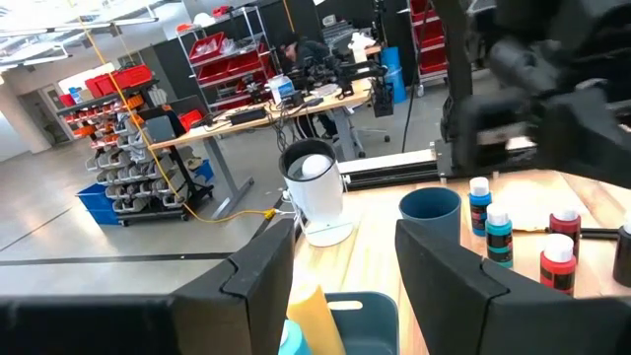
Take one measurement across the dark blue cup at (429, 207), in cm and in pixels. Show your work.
True span ≈ 8.7 cm
Edge pixels: (402, 198), (460, 218)
Span in pixels = √((460 - 402)² + (218 - 198)²) = 61 px
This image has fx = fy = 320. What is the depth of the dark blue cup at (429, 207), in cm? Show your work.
Distance from the camera = focal length × true span / span in pixels = 320 × 8.7 / 61 = 45.6 cm
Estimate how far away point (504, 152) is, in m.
0.246
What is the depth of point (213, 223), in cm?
275.2
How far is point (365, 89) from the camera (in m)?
2.090
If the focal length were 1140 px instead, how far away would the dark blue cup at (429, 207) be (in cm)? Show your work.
Distance from the camera = focal length × true span / span in pixels = 1140 × 8.7 / 61 = 162.6 cm
